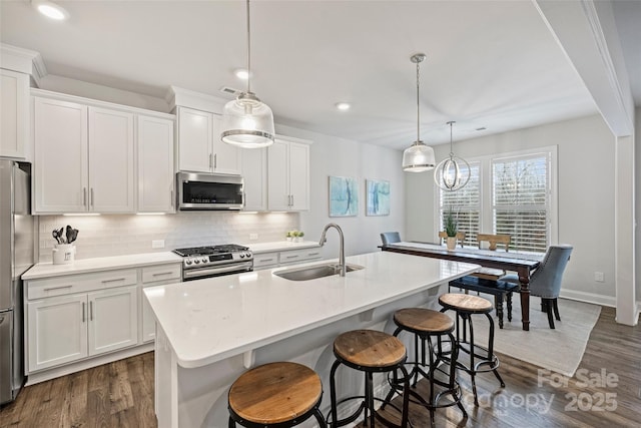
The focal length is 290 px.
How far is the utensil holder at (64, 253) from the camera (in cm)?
268.8
